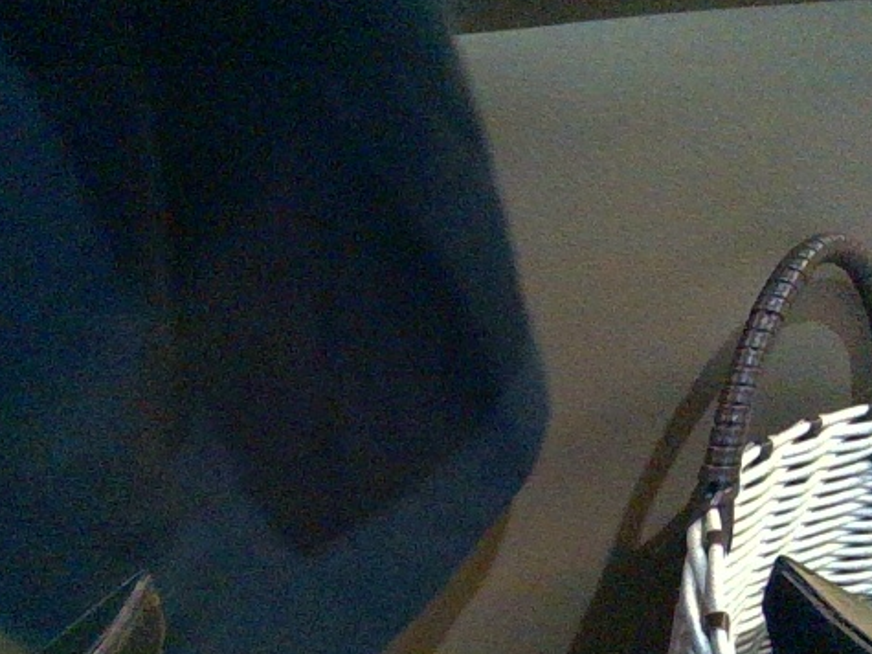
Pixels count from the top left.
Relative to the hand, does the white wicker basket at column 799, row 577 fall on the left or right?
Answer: Right
